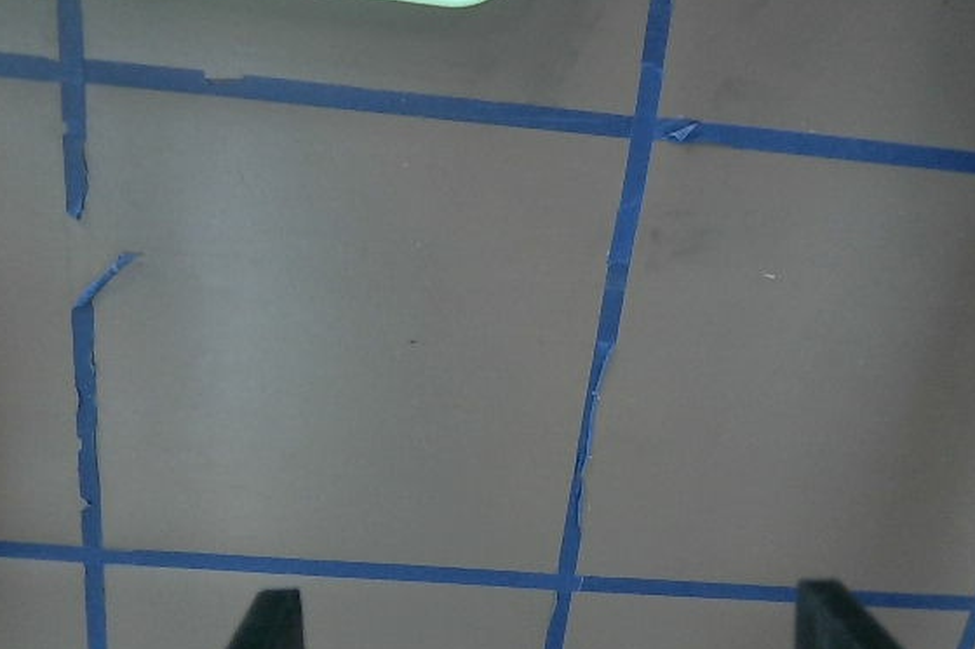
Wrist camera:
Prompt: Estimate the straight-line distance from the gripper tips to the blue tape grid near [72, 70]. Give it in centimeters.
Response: 29.9 centimeters

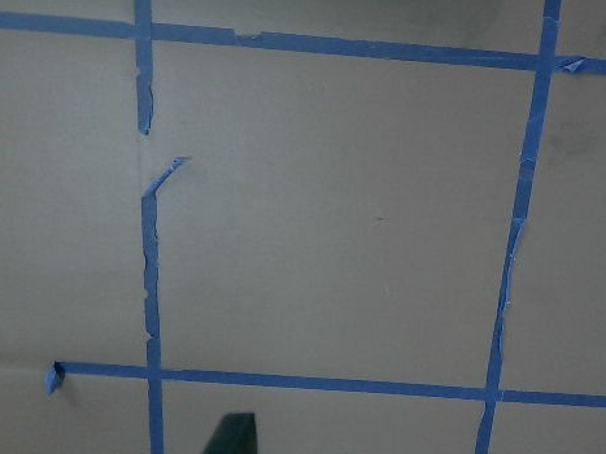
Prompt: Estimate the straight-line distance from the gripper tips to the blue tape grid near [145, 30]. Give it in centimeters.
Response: 30.3 centimeters

